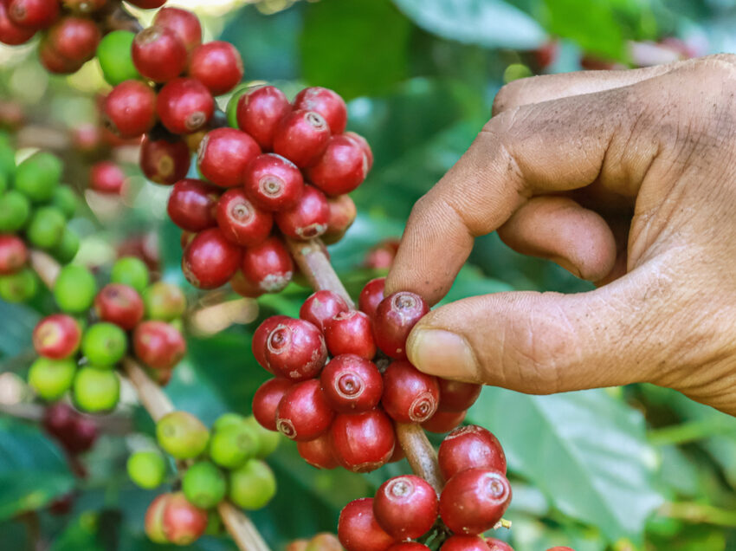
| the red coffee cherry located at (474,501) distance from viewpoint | 17.5 centimetres |
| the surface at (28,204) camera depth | 26.5 centimetres |
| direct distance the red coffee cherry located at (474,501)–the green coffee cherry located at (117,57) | 12.8 centimetres |
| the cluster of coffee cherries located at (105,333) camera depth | 24.4 centimetres |
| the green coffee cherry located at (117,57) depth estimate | 22.3 centimetres |
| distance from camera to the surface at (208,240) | 21.7 centimetres |
